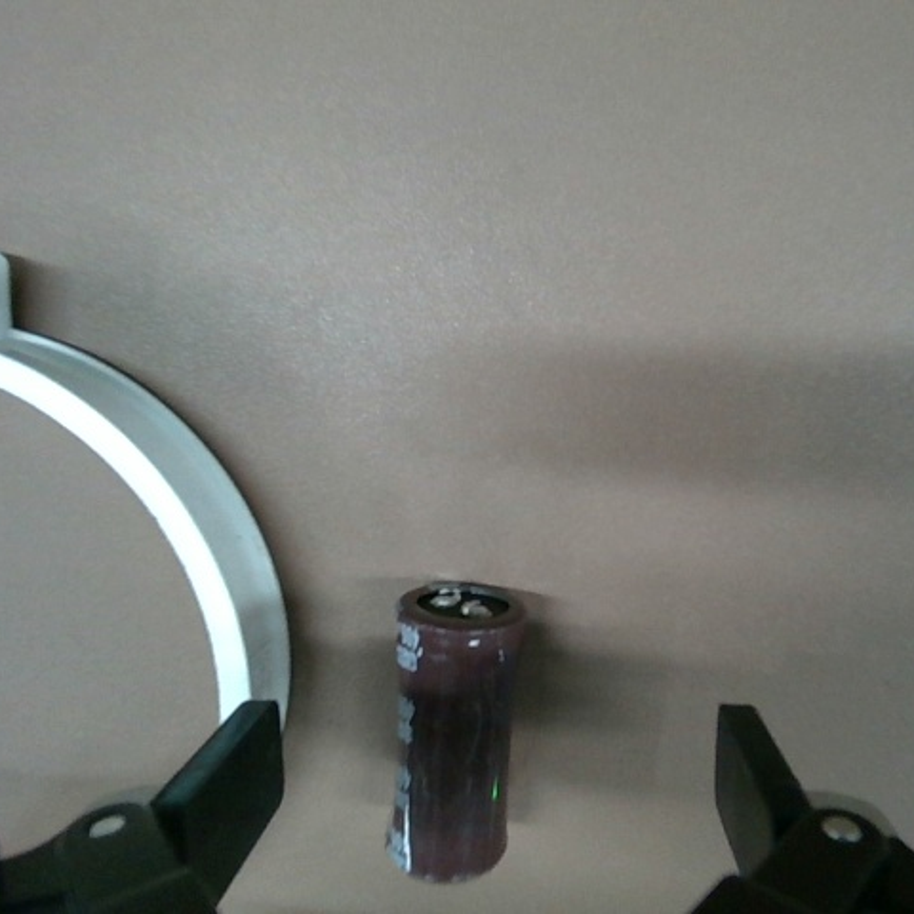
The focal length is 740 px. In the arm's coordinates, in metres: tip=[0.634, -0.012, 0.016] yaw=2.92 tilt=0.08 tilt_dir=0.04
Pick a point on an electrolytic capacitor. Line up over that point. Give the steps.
Electrolytic capacitor: at (457, 734)
Going straight down, the gripper lands at: (498, 744)
Offset right in the picture ≈ -0.008 m
Offset up in the picture ≈ 0.004 m
Picture right, in the arm's axes = (cos(yaw), sin(yaw)) = (cos(2.92), sin(2.92)) = (-0.976, 0.220)
Picture up, in the arm's axes = (-sin(yaw), cos(yaw)) = (-0.220, -0.976)
Move = offset right × picture right + offset up × picture up = -0.008 × (-0.976, 0.220) + 0.004 × (-0.220, -0.976) = (0.007, -0.006) m
New position = tip + move = (0.634, -0.012) + (0.007, -0.006) = (0.641, -0.018) m
Distance to move = √(0.007² + (-0.006)²) = 0.009 m
Lined up before moving (within 0.02 m)? 0.009 < 0.02, so yes
